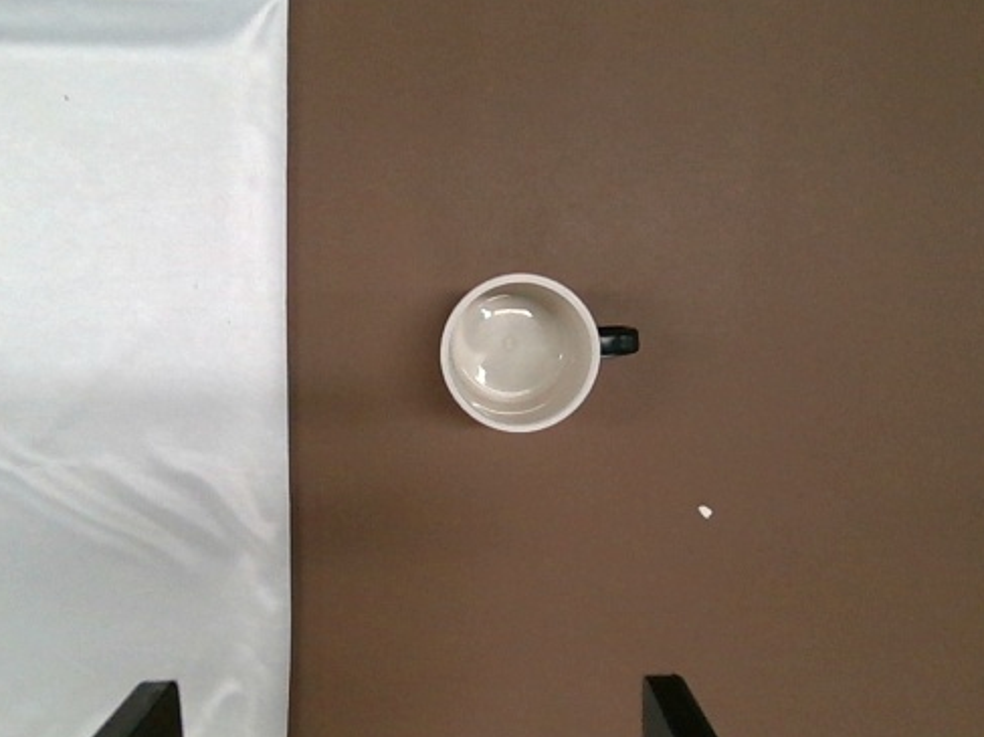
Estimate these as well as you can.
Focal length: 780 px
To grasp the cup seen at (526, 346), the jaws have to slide right.
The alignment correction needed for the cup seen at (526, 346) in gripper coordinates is 2.2 inches right and 2.2 inches up.
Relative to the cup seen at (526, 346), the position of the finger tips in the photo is lower.
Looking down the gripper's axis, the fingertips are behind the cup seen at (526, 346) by 15.1 inches.
